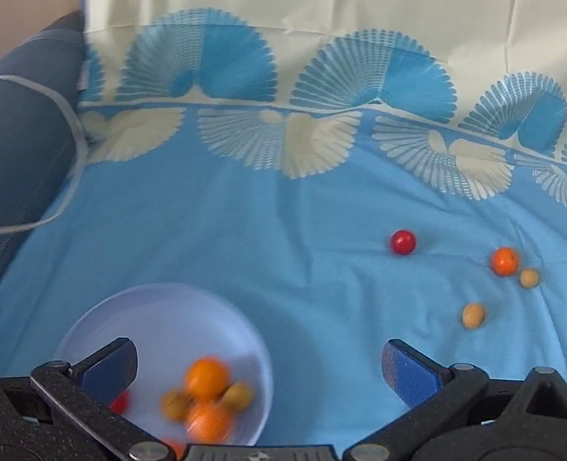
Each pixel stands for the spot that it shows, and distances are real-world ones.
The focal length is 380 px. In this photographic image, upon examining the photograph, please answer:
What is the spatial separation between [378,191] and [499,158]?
271 mm

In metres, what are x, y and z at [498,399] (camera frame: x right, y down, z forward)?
(0.054, 0.041, 0.076)

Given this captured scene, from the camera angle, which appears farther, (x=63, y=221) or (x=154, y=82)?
(x=154, y=82)

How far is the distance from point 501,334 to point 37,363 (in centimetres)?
49.0

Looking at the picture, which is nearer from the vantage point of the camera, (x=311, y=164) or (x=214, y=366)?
(x=214, y=366)

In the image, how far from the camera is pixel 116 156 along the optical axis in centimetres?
51.0

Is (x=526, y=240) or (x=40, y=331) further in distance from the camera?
(x=526, y=240)

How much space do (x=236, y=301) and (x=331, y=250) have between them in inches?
4.93

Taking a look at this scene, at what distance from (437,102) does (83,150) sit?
0.554 meters

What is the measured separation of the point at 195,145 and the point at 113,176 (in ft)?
0.417

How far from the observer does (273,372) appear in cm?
32.3

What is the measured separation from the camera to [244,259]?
405 millimetres

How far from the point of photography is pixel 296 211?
0.459 meters

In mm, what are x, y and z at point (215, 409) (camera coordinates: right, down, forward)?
(-51, 136, 262)

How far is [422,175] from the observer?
0.529 m

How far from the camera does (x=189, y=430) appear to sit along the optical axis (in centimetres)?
25.6

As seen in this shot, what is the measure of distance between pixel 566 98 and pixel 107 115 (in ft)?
2.657

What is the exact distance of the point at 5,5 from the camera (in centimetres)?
57.8

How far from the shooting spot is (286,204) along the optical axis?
46.2cm

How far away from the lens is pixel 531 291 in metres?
0.403

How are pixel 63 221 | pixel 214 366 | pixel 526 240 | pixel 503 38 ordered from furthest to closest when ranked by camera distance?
pixel 503 38
pixel 526 240
pixel 63 221
pixel 214 366

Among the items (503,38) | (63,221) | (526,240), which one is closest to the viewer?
(63,221)

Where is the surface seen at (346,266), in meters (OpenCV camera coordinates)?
(0.070, 0.039, 0.412)
